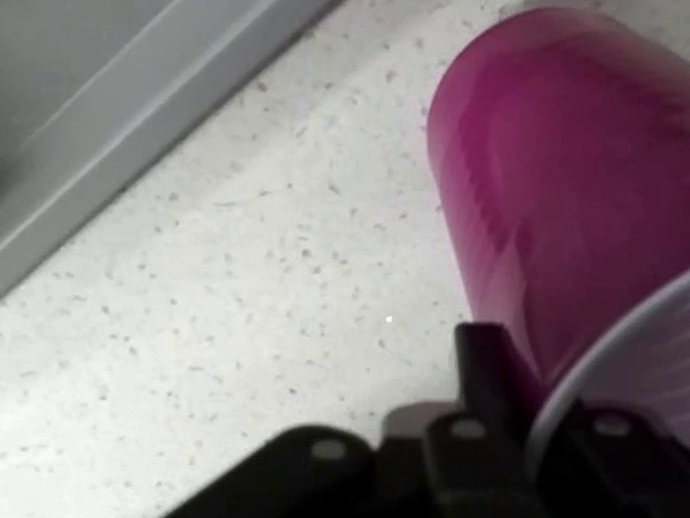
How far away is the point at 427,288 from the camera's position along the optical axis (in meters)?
0.286

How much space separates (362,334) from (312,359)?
0.018 metres

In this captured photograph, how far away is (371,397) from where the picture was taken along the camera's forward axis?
31.2cm

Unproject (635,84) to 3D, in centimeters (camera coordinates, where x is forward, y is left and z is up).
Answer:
(17.0, -5.0, 3.0)

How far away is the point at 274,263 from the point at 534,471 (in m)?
0.149

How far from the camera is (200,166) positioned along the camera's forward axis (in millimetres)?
250

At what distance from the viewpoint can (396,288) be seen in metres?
0.284

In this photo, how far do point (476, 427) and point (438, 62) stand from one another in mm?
132

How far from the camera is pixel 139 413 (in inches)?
11.96

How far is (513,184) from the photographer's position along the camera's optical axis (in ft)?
0.548

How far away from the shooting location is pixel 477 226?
17.7 centimetres

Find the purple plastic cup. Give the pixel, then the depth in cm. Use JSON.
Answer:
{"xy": [627, 164], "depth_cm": 14.7}

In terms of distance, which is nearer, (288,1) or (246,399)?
(288,1)

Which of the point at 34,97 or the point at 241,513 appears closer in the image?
the point at 241,513

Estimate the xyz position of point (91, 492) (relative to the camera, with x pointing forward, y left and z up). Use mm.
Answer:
(324, 87, -80)

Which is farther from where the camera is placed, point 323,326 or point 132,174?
point 323,326

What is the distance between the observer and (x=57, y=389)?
29.3cm

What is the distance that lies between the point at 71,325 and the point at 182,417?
0.166 ft
